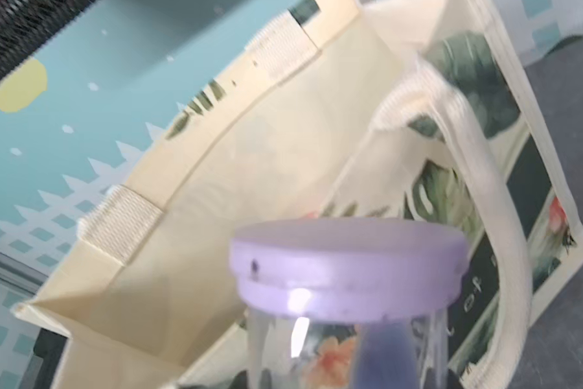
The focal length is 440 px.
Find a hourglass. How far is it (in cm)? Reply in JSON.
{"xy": [348, 288], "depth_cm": 7.0}
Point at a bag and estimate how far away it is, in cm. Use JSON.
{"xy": [357, 69], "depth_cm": 31.4}
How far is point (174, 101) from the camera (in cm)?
58.4
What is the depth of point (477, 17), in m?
0.205
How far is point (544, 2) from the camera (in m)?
0.506
